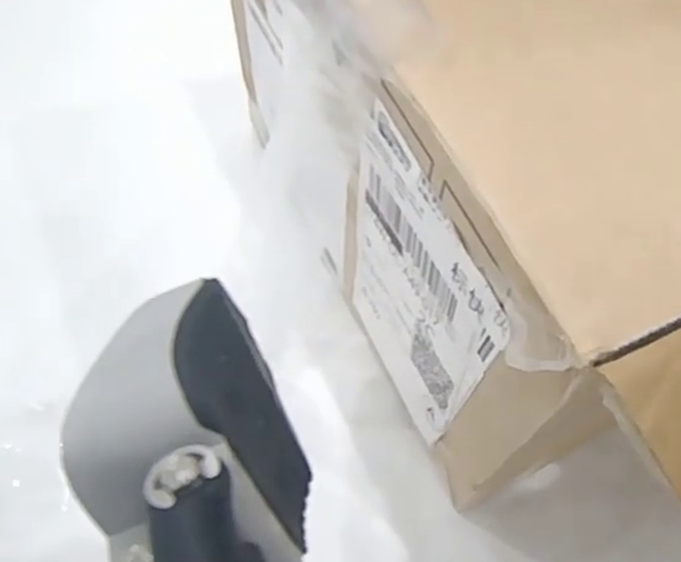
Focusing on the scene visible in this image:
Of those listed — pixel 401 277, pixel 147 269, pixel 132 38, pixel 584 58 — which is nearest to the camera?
pixel 584 58

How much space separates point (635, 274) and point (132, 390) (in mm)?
95

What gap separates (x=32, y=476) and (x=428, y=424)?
0.495 feet

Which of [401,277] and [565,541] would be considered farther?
[565,541]

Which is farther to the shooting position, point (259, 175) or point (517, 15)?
point (259, 175)

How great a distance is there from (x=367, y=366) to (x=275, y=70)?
0.432ft

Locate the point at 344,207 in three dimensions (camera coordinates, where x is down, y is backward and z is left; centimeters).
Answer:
(-2.7, -22.8, -0.2)

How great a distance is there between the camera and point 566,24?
15.3 cm

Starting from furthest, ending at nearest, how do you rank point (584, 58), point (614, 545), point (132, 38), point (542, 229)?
point (132, 38), point (614, 545), point (584, 58), point (542, 229)

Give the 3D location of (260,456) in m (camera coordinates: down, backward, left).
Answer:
(0.028, -0.099, 0.012)

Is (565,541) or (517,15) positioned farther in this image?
(565,541)

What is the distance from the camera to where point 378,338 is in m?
0.252

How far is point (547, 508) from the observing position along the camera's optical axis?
0.247m

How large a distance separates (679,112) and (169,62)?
306 mm

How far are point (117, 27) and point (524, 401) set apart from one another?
1.126ft

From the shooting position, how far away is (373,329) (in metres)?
0.255

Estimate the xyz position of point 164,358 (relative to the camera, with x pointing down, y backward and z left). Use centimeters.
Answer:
(1.1, -9.2, 2.4)

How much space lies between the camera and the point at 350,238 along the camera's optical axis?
0.234 metres

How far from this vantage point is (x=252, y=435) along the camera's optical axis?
101 mm

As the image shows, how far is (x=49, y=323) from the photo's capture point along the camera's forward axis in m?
0.291

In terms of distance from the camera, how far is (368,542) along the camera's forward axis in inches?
9.57

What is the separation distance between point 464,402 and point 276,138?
16.5cm

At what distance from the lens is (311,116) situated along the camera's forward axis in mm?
225
